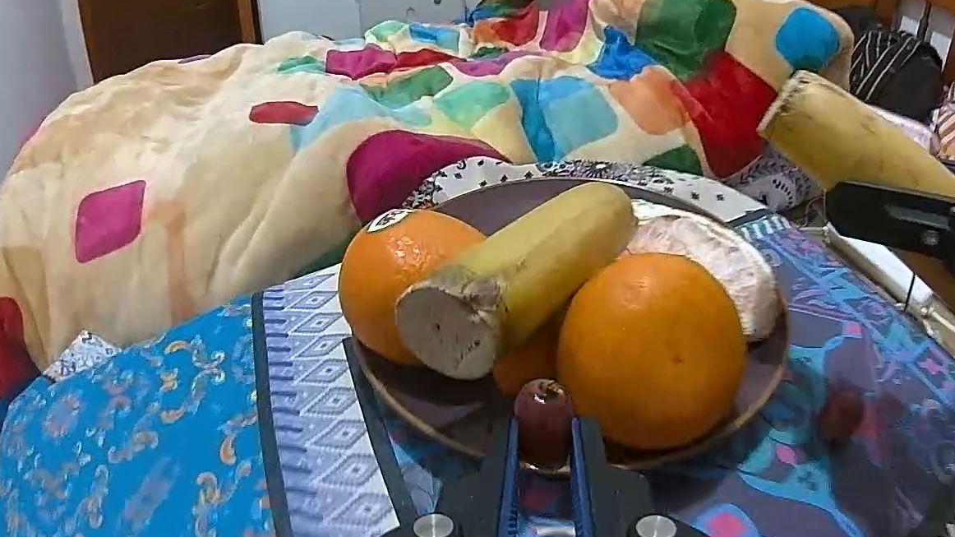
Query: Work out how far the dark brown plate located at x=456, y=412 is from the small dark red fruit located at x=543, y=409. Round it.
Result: 3 inches
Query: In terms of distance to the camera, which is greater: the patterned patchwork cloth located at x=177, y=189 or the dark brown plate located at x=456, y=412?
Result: the patterned patchwork cloth
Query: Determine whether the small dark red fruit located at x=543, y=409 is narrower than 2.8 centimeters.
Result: yes
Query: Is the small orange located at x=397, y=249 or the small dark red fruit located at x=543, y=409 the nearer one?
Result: the small dark red fruit
